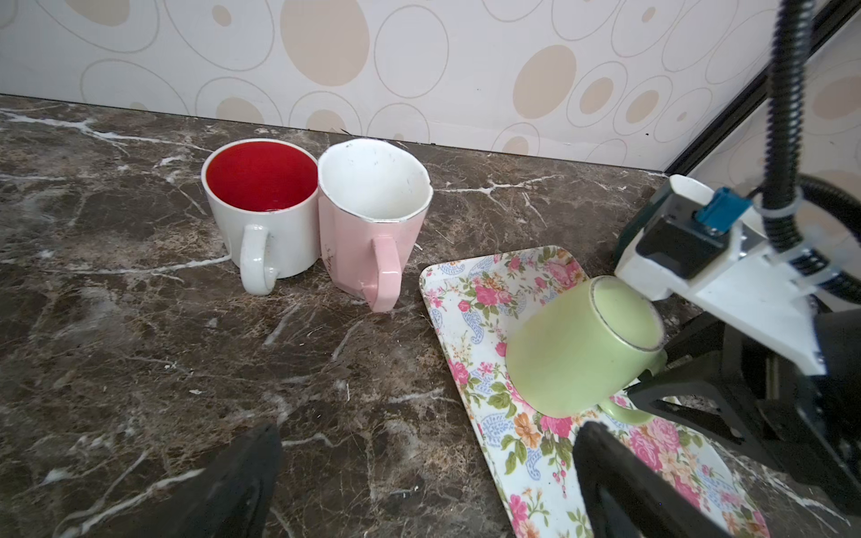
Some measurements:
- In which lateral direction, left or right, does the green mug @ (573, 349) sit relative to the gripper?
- Right.
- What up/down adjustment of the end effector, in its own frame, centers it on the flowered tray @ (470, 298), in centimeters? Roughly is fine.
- Down: 8 centimeters.
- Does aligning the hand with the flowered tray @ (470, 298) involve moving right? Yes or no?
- Yes.
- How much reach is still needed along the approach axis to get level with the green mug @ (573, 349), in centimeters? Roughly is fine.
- 11 centimeters.
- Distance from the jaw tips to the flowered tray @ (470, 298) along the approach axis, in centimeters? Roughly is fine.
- 20 centimeters.
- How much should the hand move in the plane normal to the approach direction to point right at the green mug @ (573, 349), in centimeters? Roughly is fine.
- Right: 10 centimeters and down: 6 centimeters.
